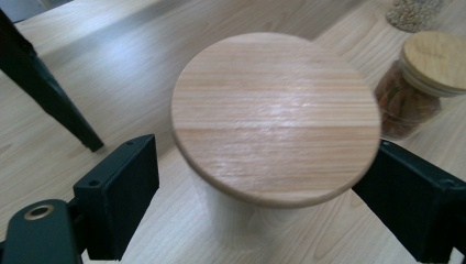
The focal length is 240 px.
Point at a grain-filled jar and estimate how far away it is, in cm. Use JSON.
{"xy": [421, 87], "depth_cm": 24.4}
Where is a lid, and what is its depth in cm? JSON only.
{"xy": [434, 50], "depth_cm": 25.2}
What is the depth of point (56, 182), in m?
0.256
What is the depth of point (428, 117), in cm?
26.6
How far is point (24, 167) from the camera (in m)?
0.264
